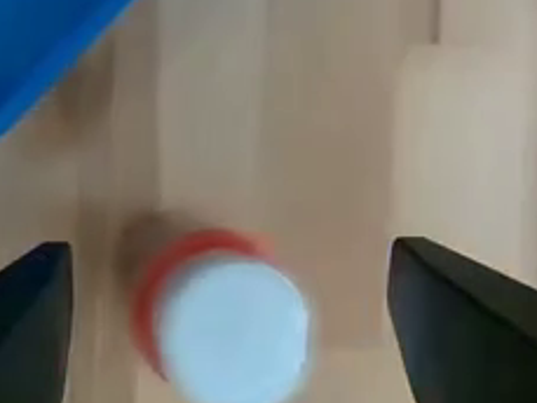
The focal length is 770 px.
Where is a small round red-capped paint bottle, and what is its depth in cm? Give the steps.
Position in the image: (219, 319)
Opposite edges: (165, 378), (281, 269)
Size in pixels = √((281 − 165)² + (378 − 269)²) = 159 px
True size ≈ 2.8 cm
Depth = focal length × true size ÷ size in pixels = 770 × 2.8 ÷ 159 = 13.6 cm
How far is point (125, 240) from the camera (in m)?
0.23
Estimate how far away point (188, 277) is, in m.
0.13
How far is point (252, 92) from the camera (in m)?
0.23
